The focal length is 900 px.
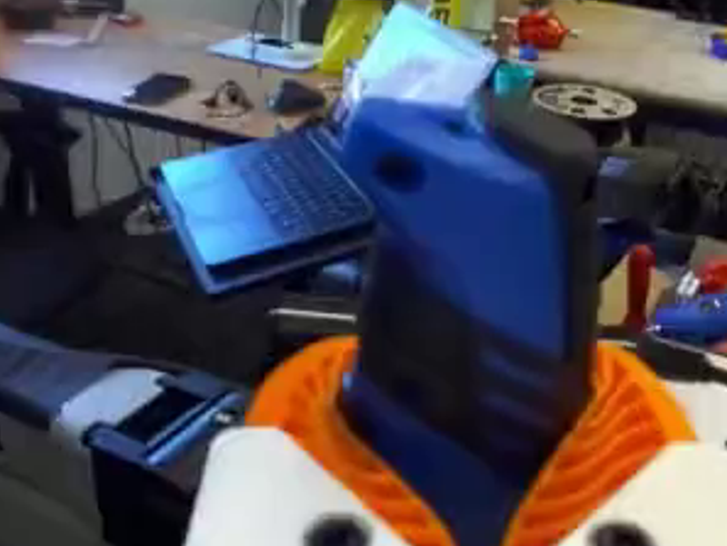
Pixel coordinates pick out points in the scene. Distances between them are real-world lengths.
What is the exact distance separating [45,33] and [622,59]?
4.615ft

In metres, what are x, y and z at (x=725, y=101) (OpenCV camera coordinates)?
(0.831, -0.395, 1.991)

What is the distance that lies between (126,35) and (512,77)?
0.978 metres

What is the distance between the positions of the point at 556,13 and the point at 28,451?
8.256 feet

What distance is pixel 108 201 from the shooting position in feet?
10.156

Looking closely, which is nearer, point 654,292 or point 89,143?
point 654,292

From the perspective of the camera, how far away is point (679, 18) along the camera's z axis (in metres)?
2.709

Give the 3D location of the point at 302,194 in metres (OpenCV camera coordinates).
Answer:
(-0.075, -0.099, 1.146)

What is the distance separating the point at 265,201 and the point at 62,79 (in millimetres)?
950

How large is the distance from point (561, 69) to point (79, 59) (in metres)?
1.097

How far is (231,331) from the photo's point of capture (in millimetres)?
2558

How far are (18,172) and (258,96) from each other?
0.711 metres

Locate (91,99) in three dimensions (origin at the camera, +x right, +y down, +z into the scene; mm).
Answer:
(-516, -334, 1786)

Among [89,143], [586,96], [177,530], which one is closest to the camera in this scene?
[177,530]

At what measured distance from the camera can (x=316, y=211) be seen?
1105 millimetres

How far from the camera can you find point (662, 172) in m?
2.745

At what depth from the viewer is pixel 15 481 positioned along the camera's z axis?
0.455 m

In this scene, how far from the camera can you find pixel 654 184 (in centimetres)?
266.7

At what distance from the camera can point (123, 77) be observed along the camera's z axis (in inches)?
75.54

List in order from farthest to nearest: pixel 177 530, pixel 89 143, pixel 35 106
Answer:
pixel 89 143 > pixel 35 106 > pixel 177 530

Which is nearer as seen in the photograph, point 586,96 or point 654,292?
point 654,292

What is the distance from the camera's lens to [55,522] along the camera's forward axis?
1.473 feet

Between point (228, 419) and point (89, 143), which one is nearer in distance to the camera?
point (228, 419)
